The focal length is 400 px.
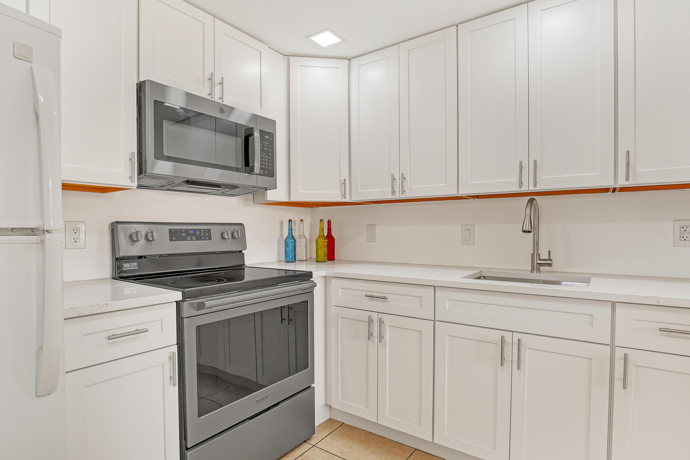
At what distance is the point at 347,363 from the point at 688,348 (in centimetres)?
146

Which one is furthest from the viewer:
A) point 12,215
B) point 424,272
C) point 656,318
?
point 424,272

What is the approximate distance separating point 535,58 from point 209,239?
1904 millimetres

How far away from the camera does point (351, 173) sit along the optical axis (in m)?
2.52

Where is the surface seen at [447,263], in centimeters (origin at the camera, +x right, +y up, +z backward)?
(63, -20, -247)

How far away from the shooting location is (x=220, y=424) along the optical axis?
1.63 m

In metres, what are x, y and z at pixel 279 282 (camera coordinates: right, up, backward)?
(-0.32, -0.25, -1.91)

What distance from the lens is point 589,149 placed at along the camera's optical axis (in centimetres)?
180

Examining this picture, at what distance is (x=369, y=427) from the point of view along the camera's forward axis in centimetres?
223

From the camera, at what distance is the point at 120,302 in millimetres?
1313

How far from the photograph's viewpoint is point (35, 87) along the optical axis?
3.20ft

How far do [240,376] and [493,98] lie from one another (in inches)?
70.9

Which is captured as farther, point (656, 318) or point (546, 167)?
point (546, 167)

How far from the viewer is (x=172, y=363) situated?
149 centimetres

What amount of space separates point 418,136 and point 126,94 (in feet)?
4.84

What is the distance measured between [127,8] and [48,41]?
79 centimetres

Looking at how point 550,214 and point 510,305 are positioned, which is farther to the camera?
point 550,214

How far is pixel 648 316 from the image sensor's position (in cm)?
146

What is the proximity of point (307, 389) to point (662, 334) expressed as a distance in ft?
5.12

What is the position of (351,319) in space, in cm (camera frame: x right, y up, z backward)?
(3, -49, -219)

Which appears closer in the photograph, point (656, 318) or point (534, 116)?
point (656, 318)

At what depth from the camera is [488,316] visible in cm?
177

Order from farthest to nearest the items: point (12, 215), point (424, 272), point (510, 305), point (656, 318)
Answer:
point (424, 272), point (510, 305), point (656, 318), point (12, 215)
